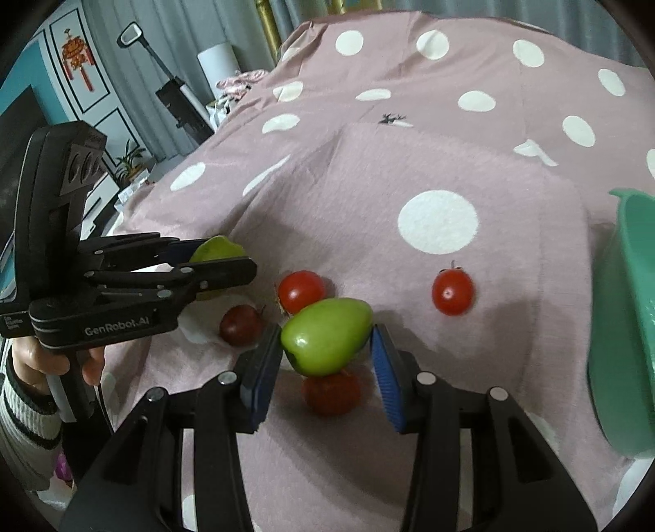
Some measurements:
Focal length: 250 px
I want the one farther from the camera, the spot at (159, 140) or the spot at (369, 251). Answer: the spot at (159, 140)
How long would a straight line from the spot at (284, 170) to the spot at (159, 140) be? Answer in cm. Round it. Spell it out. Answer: two hundred twenty-four centimetres
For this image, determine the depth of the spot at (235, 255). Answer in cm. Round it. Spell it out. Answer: sixteen centimetres
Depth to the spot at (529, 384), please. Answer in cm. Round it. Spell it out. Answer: nine centimetres
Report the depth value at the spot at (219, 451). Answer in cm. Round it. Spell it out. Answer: four centimetres
